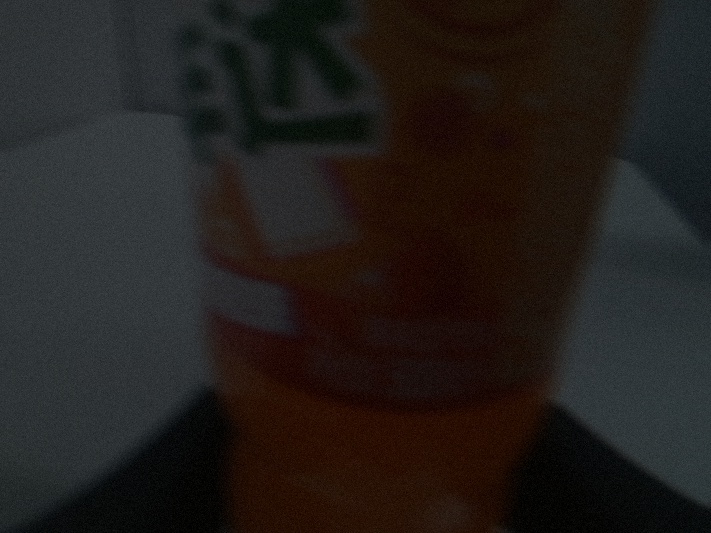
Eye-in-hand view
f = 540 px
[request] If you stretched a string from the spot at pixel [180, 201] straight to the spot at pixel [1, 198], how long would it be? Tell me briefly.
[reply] Looks like 10.7 centimeters.
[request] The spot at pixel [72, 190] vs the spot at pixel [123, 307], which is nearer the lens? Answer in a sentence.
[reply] The spot at pixel [123, 307] is nearer the lens.
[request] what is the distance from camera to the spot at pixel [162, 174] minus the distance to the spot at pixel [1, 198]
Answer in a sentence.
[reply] It's 6.6 centimeters deeper.
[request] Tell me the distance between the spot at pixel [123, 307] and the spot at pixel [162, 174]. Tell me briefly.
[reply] Approximately 18.2 centimeters.
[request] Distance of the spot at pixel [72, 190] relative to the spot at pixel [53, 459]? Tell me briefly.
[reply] Straight line: 24.2 centimeters.
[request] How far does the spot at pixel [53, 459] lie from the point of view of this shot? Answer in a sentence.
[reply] Its depth is about 17.7 centimeters.
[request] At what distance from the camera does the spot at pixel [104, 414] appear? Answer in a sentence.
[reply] Its depth is about 19.7 centimeters.
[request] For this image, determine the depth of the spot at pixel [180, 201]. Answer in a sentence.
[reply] It's about 37.6 centimeters away.
